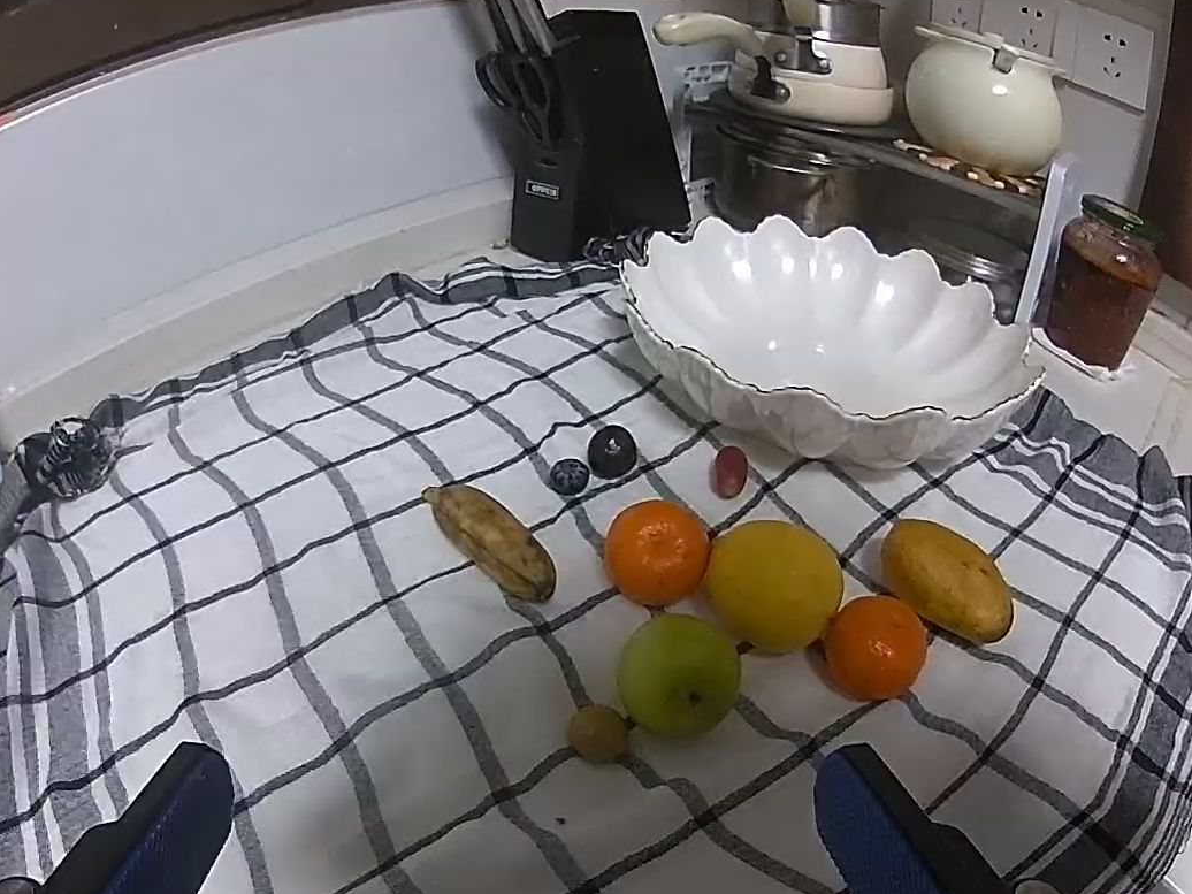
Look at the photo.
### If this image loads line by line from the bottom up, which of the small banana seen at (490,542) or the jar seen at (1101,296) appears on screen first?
the small banana

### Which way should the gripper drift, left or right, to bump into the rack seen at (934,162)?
right

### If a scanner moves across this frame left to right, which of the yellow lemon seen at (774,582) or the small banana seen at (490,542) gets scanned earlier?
the small banana

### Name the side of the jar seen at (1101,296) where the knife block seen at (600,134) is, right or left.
left

